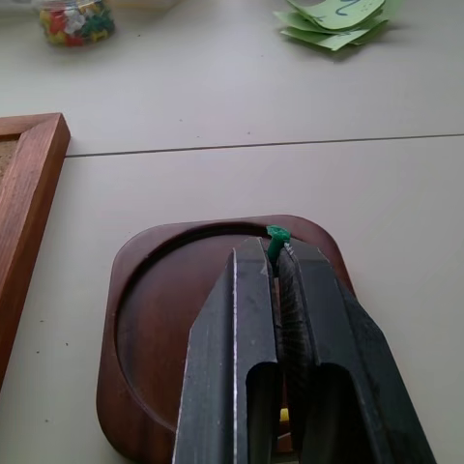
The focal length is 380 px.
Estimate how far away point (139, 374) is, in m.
0.126
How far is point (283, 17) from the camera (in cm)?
33.7
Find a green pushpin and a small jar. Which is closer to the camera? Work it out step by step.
Green pushpin: pixel (276, 240), depth: about 9.2 cm
Small jar: pixel (75, 18), depth: about 30.5 cm
Compare the depths: 9.2 < 30.5
Closer: green pushpin
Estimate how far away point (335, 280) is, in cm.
7.3
